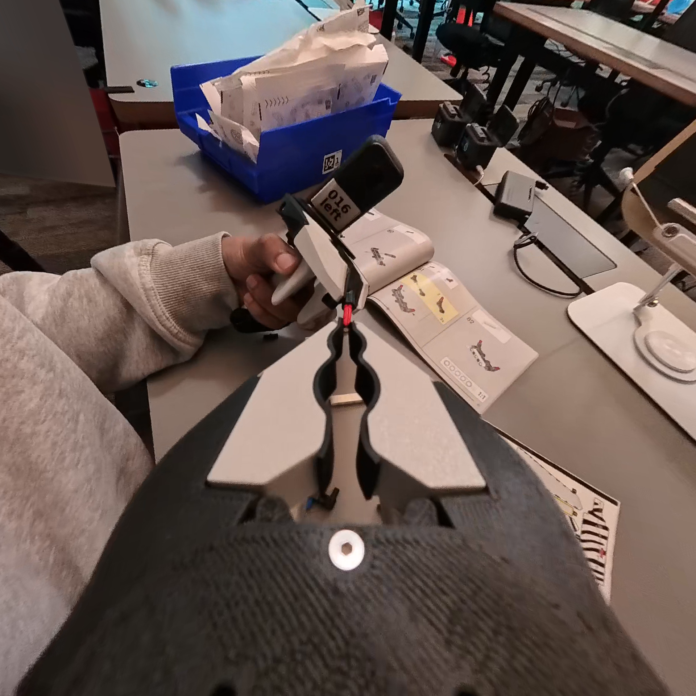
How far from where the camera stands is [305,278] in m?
0.192

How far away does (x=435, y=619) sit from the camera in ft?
0.139

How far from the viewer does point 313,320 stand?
22.2 centimetres

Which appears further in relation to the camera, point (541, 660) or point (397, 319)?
point (397, 319)

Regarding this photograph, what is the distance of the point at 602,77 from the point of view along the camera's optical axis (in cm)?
133.9

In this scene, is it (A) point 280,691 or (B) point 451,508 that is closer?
(A) point 280,691

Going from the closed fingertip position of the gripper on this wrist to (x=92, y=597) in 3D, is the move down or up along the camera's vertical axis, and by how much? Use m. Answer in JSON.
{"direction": "down", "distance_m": 0.055}

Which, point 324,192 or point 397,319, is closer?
point 324,192

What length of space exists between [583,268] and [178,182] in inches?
25.58

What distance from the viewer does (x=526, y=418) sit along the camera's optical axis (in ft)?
1.031

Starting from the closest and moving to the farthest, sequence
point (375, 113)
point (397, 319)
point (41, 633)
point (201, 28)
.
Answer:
point (41, 633)
point (397, 319)
point (375, 113)
point (201, 28)

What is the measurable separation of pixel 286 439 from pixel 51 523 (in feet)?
0.680

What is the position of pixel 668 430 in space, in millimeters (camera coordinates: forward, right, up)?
(329, 362, -93)

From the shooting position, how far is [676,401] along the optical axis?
13.66 inches

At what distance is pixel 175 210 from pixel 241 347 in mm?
252

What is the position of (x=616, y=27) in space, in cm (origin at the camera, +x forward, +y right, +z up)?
(160.0, 147.3, 175.5)

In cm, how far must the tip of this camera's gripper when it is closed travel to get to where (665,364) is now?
45.5

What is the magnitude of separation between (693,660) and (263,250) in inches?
17.87

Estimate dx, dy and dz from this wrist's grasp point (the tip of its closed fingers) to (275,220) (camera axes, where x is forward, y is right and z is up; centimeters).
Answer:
(27.8, -10.7, 17.4)

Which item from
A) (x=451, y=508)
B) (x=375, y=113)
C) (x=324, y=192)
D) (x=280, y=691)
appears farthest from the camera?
(x=375, y=113)

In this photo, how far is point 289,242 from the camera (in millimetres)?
243

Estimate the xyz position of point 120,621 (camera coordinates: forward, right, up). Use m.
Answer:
(0.042, -0.033, -0.039)

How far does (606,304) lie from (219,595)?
1.829ft

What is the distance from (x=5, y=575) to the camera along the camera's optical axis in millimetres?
143

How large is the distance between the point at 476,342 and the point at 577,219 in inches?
15.87

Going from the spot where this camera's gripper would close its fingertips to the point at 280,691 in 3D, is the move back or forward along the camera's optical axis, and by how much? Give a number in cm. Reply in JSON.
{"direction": "back", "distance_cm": 11.6}

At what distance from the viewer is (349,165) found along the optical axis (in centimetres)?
25.0
